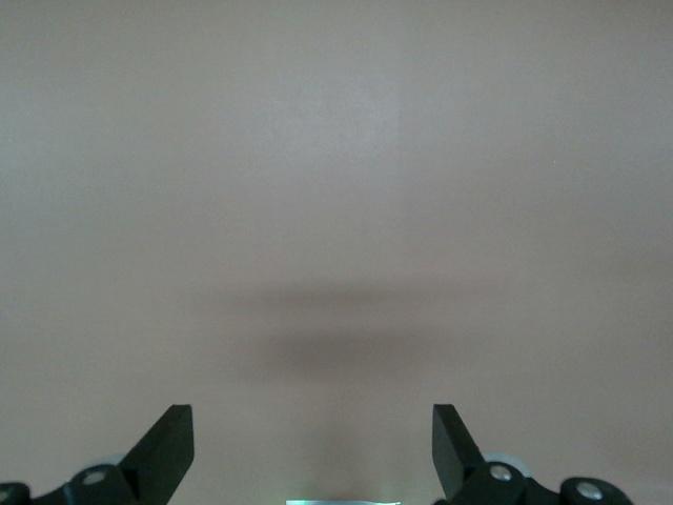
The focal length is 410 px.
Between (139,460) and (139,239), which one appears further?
(139,239)

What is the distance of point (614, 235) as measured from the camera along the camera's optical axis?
1.887ft

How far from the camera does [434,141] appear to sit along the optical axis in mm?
560

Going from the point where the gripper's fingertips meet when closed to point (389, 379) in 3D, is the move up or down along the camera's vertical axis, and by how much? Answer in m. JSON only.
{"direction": "down", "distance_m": 0.124}

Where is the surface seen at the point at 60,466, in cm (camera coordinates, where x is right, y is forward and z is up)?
(-45.4, 65.7, -34.0)

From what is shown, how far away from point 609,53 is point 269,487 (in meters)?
0.80

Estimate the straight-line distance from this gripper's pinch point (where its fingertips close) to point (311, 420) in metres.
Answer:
0.51

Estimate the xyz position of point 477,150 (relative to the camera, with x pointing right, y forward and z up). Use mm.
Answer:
(190, 560, 146)

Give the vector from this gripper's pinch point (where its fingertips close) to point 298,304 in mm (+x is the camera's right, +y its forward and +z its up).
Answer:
(-52, 442, -8)

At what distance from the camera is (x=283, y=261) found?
1.952 ft

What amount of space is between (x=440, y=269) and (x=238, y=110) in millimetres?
361

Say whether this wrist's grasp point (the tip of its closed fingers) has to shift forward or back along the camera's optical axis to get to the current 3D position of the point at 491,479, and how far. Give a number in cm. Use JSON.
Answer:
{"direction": "back", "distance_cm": 6.1}

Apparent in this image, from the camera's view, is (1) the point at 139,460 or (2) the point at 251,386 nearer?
(1) the point at 139,460

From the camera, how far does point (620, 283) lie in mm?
587

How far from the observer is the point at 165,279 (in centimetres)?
60.1

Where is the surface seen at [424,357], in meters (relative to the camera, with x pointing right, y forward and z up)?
(0.128, 0.615, -0.151)

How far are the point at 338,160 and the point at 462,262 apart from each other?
9.06 inches

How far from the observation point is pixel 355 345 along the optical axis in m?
0.61

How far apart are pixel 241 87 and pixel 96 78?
0.659 feet

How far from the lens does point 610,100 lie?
0.54 metres

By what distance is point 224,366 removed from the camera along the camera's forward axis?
2.045 ft

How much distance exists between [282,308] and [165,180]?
0.814ft

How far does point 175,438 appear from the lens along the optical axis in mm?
135

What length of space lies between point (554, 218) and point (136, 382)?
0.67 m

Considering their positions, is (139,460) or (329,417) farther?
(329,417)
